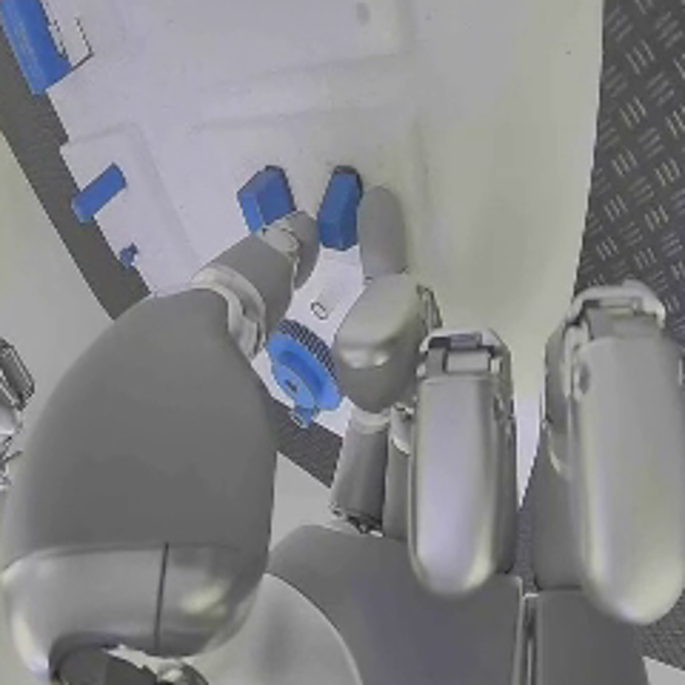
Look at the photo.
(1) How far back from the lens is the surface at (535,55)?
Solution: I'd estimate 76 millimetres.
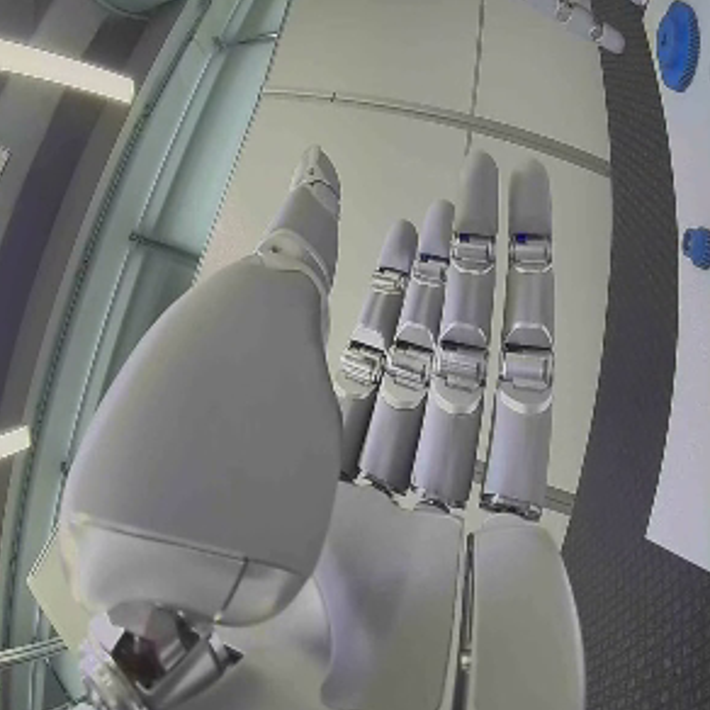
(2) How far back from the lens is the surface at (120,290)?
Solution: I'd estimate 1632 millimetres.
